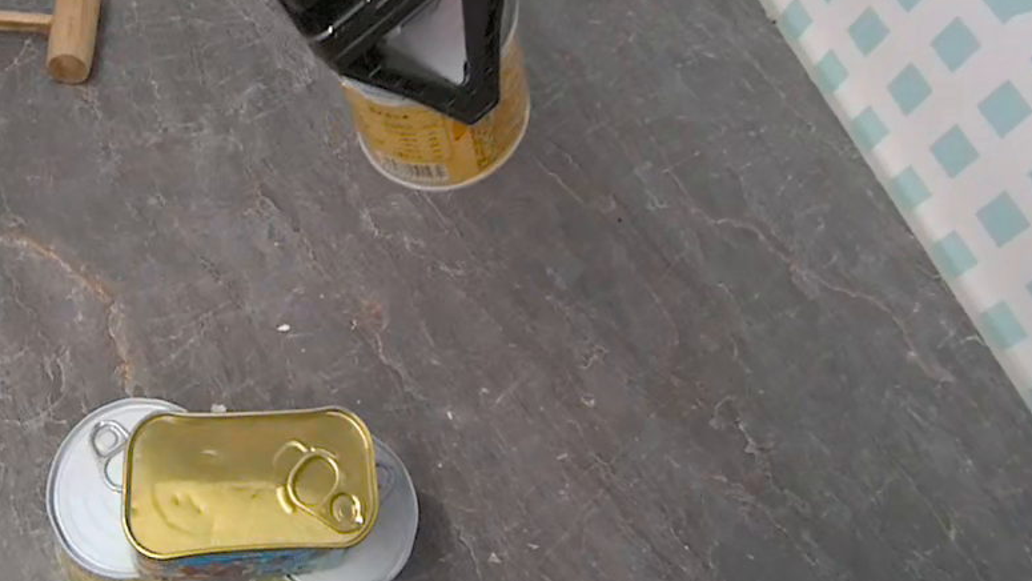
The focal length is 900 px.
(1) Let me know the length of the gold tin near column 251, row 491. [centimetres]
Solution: 9.9 centimeters.
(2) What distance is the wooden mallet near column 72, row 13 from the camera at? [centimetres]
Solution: Its depth is about 57.8 centimeters.
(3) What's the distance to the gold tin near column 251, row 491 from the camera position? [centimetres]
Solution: The depth is 35.7 centimeters.
